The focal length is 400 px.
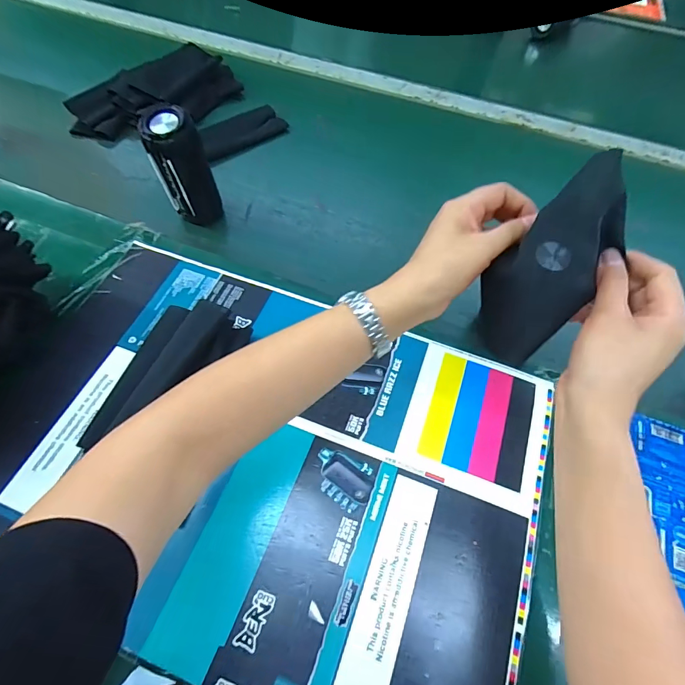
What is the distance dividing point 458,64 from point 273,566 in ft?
3.892

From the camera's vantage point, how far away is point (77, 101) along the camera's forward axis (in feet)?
2.078

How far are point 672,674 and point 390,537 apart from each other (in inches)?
7.97

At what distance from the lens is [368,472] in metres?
0.397

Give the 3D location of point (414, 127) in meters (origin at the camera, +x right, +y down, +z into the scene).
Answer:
(0.127, -0.379, 0.702)

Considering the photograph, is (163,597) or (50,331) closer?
(163,597)

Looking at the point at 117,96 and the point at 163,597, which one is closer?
the point at 163,597

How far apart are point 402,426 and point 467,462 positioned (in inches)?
2.91

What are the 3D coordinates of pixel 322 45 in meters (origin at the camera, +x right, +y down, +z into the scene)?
(-0.057, -0.860, 1.151)

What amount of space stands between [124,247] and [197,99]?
32.8cm

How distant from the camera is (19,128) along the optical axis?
67.3 centimetres

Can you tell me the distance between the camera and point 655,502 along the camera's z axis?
1.297 feet

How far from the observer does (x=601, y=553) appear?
0.258 m

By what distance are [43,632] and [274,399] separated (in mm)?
177

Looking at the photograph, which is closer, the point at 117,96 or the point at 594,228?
the point at 594,228

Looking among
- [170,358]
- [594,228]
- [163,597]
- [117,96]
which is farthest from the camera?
[117,96]

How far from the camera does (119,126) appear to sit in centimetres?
61.9

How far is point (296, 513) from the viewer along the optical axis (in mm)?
378

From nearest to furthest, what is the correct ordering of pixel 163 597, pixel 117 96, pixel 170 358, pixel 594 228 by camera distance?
pixel 594 228, pixel 163 597, pixel 170 358, pixel 117 96

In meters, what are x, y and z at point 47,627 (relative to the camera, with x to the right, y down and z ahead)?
(-0.111, 0.107, 0.149)

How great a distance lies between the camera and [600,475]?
26.7 cm

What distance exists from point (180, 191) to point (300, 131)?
0.273 meters

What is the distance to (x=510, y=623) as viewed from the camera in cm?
33.8
